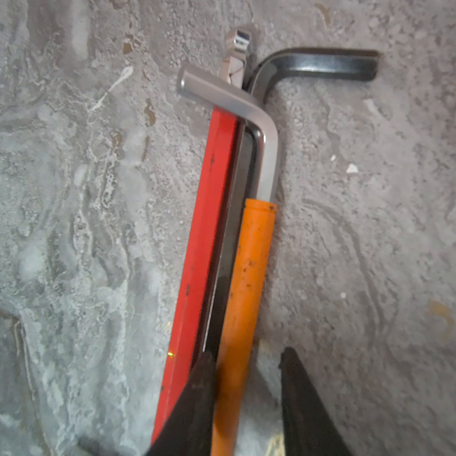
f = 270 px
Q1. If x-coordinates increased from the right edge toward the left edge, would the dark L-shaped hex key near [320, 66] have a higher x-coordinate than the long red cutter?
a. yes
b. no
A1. b

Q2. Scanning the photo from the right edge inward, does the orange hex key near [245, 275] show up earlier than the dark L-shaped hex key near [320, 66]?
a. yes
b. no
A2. b

